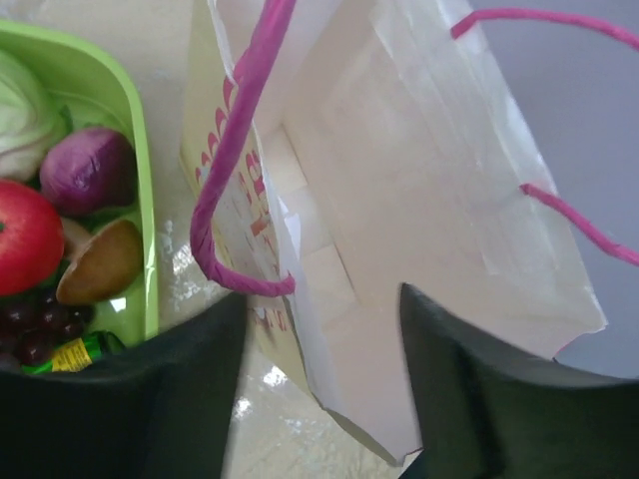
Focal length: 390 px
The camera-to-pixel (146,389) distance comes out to 6.2 centimetres.
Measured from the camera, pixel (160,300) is 35.8 centimetres away.
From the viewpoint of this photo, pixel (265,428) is 37.7 centimetres away.
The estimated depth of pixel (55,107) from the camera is 29.6 centimetres.
